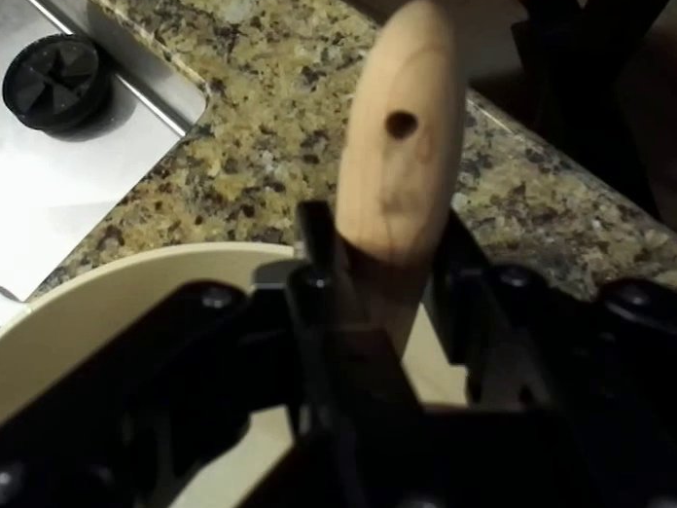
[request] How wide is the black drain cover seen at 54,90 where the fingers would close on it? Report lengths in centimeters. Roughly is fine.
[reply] About 8 centimetres
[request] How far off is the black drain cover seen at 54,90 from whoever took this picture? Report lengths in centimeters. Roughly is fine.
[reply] About 56 centimetres
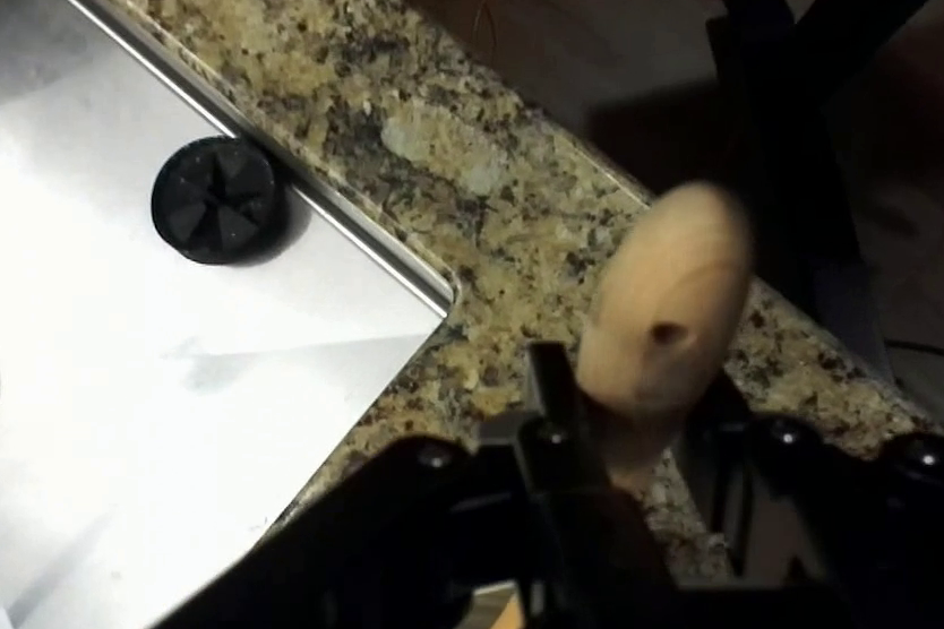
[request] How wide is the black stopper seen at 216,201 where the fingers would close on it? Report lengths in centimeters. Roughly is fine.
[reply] About 8 centimetres
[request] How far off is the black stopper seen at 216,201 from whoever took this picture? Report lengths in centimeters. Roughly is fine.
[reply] About 53 centimetres
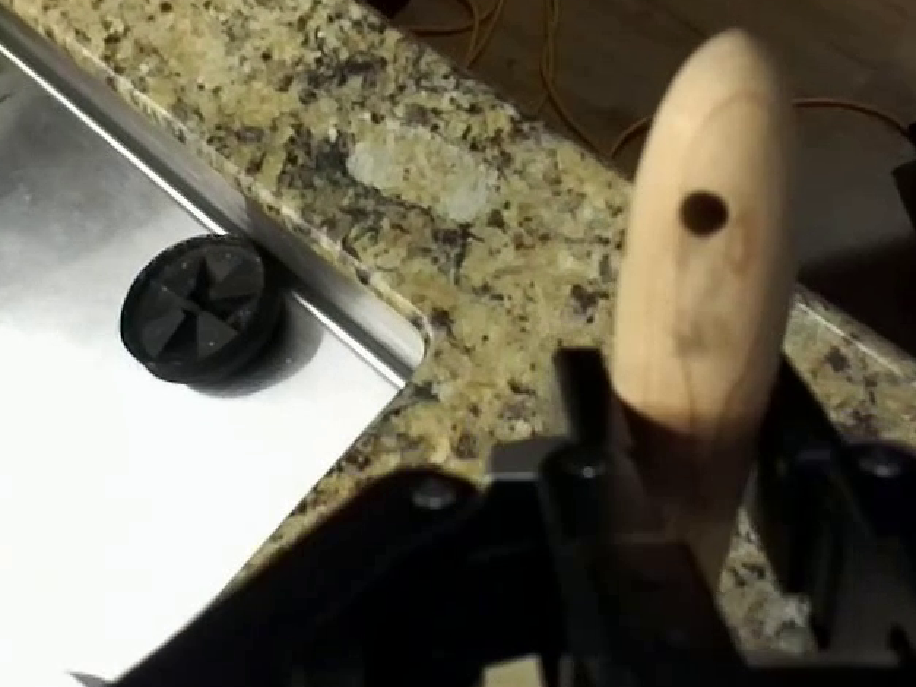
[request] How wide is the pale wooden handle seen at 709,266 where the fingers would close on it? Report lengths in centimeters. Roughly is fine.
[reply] About 2 centimetres
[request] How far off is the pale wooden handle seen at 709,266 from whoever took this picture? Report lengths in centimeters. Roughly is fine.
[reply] About 14 centimetres
